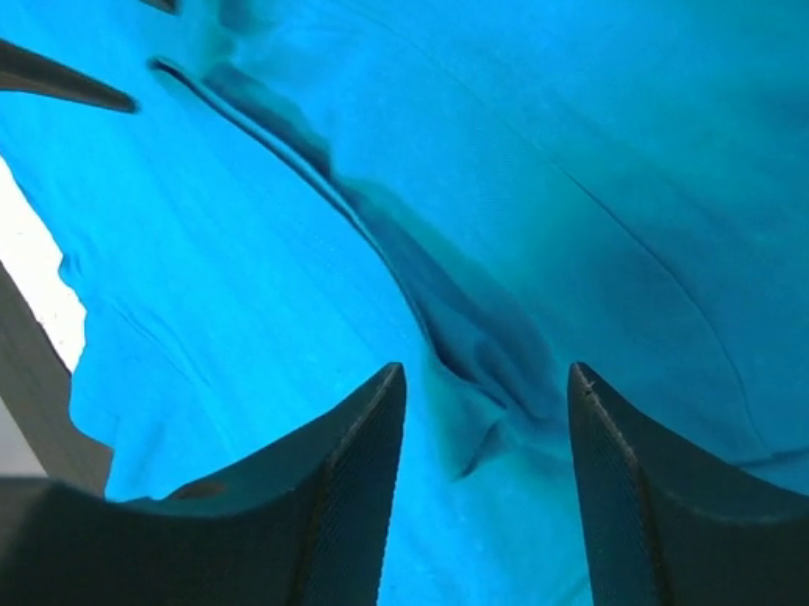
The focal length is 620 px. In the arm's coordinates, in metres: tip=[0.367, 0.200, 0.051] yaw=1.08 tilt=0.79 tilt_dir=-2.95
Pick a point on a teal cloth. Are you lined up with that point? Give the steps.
Teal cloth: at (488, 150)
Spot straight below the gripper: (547, 337)
Offset right in the image ≈ -0.018 m
Offset up in the image ≈ 0.051 m
Image right, in the arm's axes = (cos(yaw), sin(yaw)) = (cos(1.08), sin(1.08)) = (0.471, 0.882)
Image up, in the arm's axes = (-sin(yaw), cos(yaw)) = (-0.882, 0.471)
Move = offset right · image right + offset up · image up = -0.018 · (0.471, 0.882) + 0.051 · (-0.882, 0.471) = (-0.053, 0.008) m
Goal = tip + move = (0.367, 0.200) + (-0.053, 0.008) = (0.314, 0.208) m
Distance to move = √((-0.053)² + 0.008²) = 0.054 m
Lined up (within 0.02 m)? 0.054 ≥ 0.02, so no
